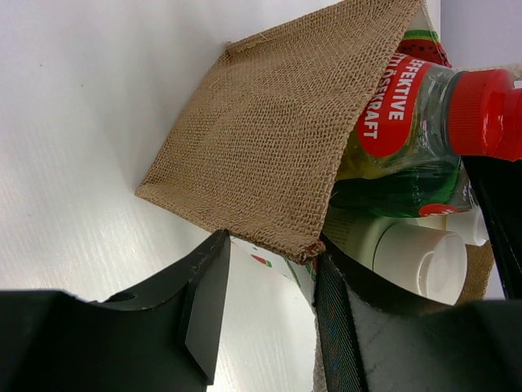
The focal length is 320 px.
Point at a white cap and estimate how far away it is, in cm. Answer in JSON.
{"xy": [421, 259], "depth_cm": 16.3}
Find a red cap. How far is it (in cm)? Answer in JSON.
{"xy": [486, 104], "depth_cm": 10.3}
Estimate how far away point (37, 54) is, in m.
0.172
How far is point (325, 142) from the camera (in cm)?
11.8
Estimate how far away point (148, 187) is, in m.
0.206
